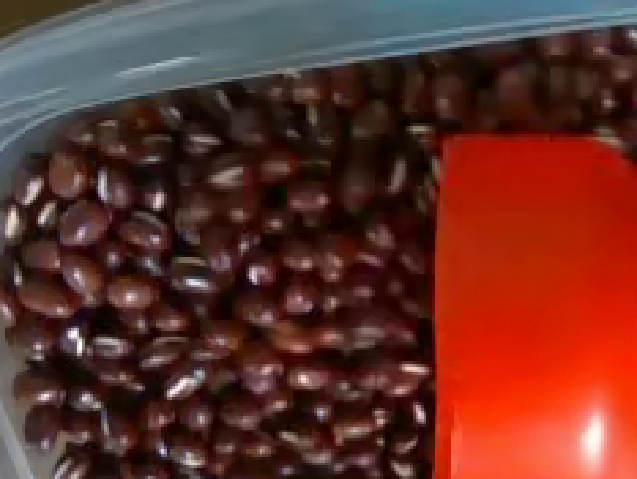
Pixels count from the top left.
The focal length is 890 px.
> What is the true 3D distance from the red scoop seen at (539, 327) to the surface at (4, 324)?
roughly 3.3 inches
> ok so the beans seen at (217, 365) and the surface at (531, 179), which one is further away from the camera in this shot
the beans seen at (217, 365)
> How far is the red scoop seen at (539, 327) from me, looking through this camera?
roughly 4.5 inches
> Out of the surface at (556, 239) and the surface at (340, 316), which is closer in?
the surface at (556, 239)
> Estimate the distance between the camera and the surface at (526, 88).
roughly 4.9 inches
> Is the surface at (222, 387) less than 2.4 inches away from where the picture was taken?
no
